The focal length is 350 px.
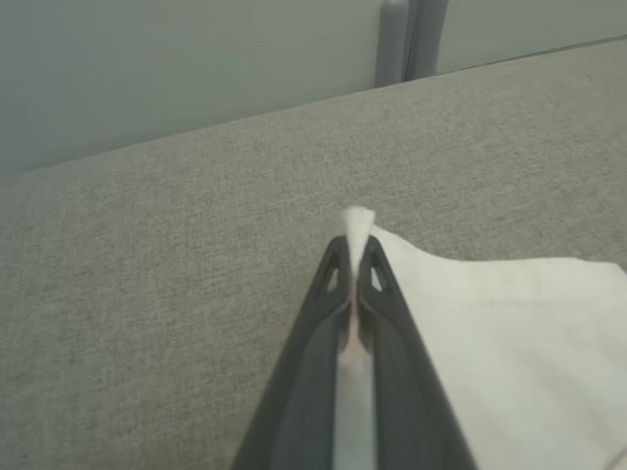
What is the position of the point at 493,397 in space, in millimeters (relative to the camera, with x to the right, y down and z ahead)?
(57, 51, 107)

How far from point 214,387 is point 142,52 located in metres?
0.328

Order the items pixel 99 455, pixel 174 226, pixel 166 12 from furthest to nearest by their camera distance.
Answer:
pixel 166 12 > pixel 174 226 > pixel 99 455

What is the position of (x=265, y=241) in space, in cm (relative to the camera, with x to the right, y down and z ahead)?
(-1.8, 0.2, 14.0)

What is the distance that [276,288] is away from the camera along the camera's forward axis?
13.0cm

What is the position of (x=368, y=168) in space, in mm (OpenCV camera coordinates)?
(24, -29, 152)

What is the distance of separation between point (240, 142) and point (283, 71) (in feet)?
0.815

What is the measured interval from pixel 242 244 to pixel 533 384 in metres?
0.112

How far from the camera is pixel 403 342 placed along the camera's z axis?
71 mm

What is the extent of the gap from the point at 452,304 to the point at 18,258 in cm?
17.1

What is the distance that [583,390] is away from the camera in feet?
0.340

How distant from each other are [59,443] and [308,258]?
9.9 centimetres

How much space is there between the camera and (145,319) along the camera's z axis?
13.0 cm

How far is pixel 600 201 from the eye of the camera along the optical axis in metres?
0.133

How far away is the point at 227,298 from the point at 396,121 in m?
0.111

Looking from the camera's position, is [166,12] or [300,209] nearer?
[300,209]

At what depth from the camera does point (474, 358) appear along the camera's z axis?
0.113 m

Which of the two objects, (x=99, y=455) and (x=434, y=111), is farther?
(x=434, y=111)

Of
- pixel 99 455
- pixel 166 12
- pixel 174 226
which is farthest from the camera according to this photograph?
pixel 166 12

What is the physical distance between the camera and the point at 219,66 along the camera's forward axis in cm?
36.0

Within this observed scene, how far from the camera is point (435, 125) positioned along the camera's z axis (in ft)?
0.532

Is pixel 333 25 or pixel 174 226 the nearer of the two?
pixel 174 226

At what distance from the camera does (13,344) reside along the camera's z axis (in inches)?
5.15
